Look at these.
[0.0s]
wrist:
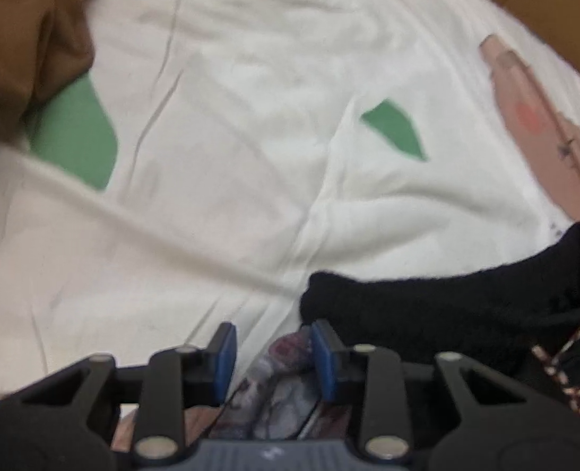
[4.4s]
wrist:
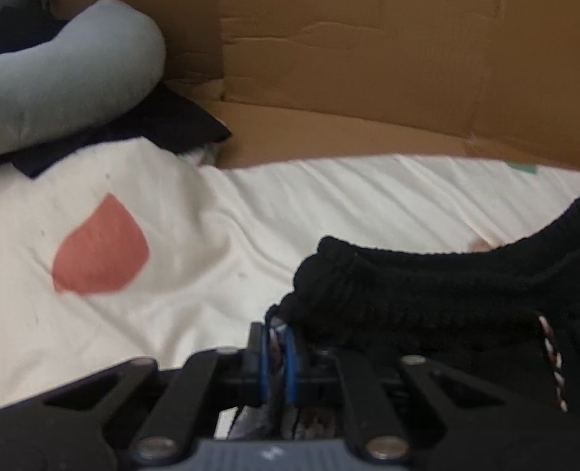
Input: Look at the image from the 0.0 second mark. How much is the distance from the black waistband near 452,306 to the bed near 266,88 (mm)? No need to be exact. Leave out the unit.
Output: 169
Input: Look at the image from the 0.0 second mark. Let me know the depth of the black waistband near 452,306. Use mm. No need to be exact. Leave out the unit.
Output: 187
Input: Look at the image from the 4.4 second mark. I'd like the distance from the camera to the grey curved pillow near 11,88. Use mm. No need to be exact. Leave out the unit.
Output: 218
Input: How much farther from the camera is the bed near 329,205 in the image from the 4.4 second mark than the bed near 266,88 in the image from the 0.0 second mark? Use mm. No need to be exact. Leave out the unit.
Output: 71
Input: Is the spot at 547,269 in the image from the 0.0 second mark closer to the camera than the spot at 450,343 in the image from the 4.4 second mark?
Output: no
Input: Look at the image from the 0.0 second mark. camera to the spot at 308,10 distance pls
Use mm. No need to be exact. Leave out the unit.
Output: 267
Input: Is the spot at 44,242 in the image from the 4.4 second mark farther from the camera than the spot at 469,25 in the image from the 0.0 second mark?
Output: no
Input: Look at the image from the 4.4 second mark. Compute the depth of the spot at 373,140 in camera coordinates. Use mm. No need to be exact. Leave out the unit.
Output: 408
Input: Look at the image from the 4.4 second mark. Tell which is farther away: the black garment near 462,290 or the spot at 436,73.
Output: spot at 436,73
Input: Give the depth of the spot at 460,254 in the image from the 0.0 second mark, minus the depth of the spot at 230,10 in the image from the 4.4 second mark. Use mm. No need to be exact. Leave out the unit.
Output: -126
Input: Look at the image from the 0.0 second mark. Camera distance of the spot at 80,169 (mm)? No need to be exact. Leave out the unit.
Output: 173
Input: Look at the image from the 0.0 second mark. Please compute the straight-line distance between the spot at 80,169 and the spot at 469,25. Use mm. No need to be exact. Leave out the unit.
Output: 399
